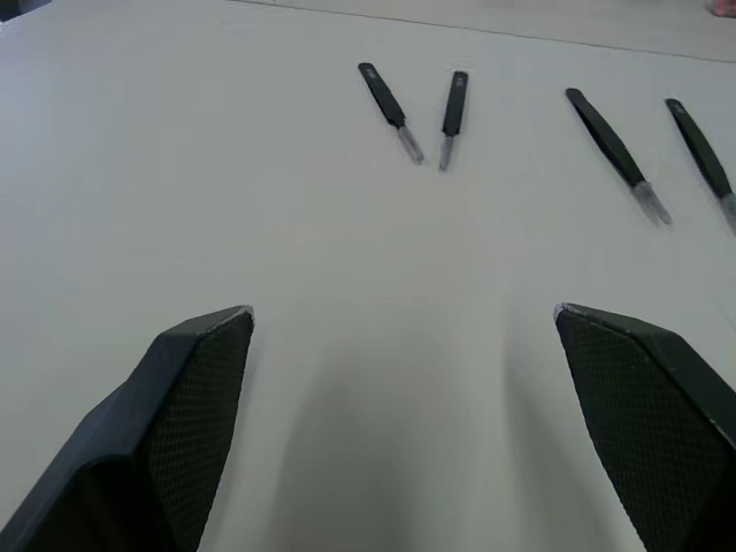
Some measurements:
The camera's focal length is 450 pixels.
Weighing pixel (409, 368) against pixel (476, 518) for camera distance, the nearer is pixel (476, 518).
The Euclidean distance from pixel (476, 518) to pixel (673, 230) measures 13.1 cm.
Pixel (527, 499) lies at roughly 10.0 cm from the camera.
